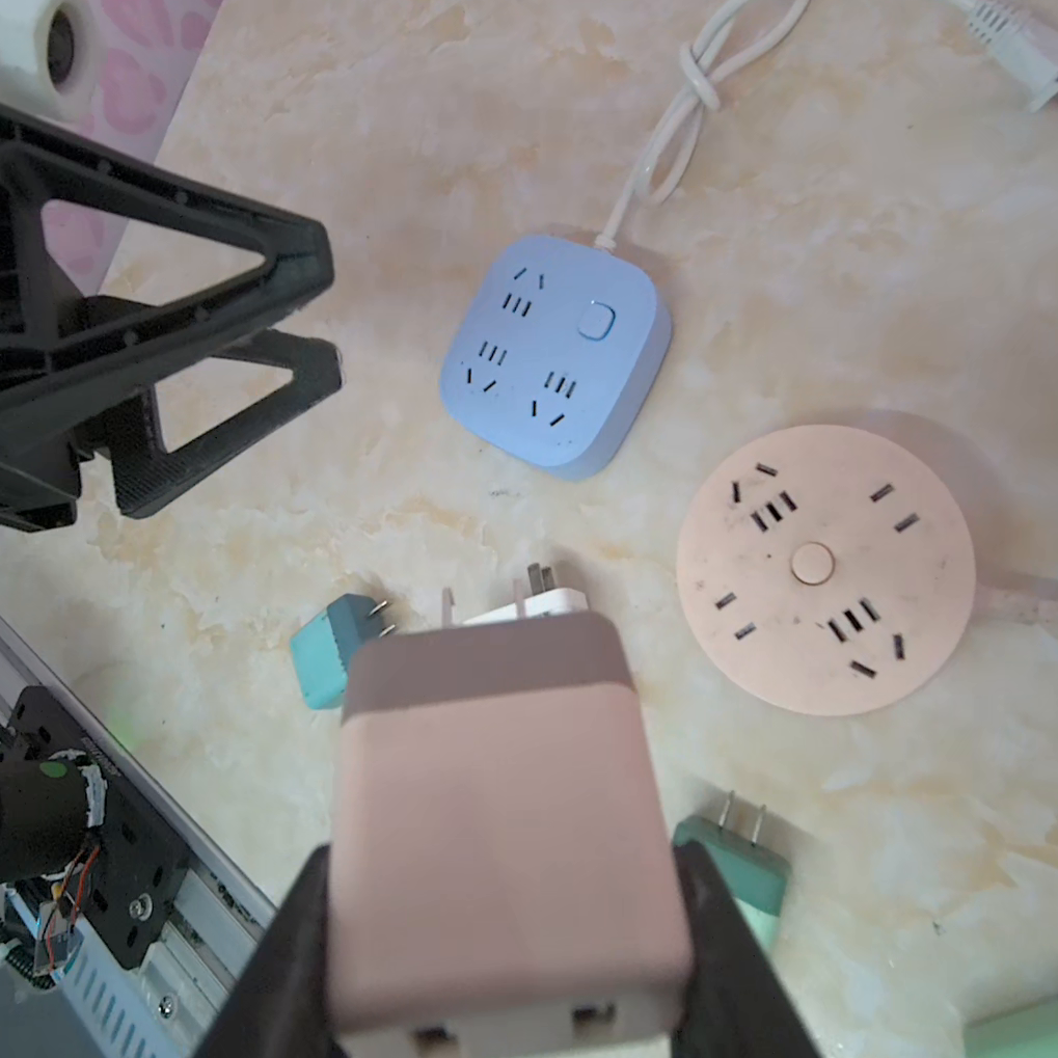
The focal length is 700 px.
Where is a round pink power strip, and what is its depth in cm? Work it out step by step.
Position in the image: (829, 562)
Edges: (724, 672), (928, 468)
Span in the image = √((928 - 724)² + (672 - 468)²) = 288 px
Physical span ≈ 9.9 cm
Distance = focal length × physical span / span in the image = 700 × 9.9 / 288 = 24.1 cm
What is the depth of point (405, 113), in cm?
45.4
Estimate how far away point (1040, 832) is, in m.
0.233
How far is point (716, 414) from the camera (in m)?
0.315
